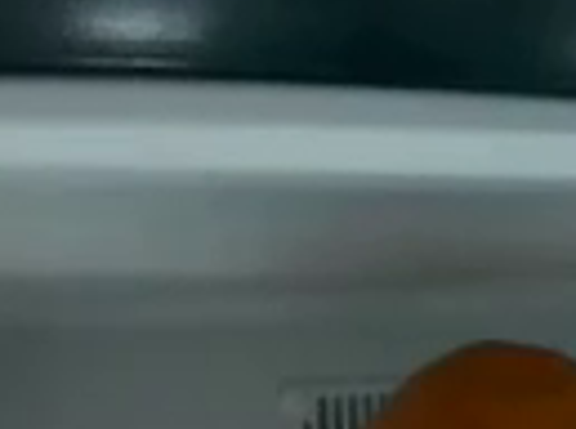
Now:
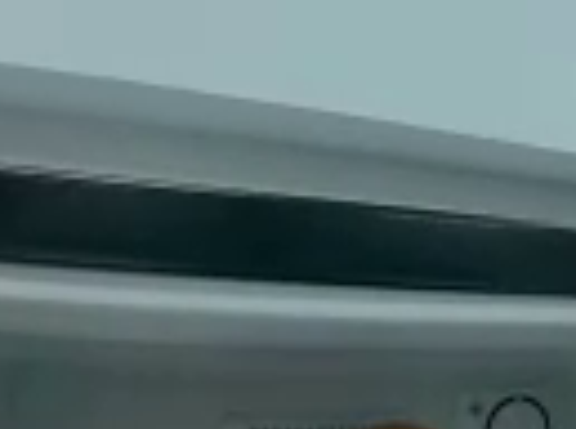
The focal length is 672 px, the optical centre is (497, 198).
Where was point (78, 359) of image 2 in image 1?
[83, 318]
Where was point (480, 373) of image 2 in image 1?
out of view
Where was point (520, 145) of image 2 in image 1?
out of view
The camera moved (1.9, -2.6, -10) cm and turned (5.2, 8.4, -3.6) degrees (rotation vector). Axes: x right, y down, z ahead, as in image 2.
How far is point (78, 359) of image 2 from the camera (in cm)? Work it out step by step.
Same point in image 1: (83, 318)
Lens distortion: too large to triangulate
Estimated depth ≈ 29.2 cm
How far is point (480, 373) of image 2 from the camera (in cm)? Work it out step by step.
Same point in image 1: out of view, so can't triangulate
Estimated depth ≈ 38.8 cm
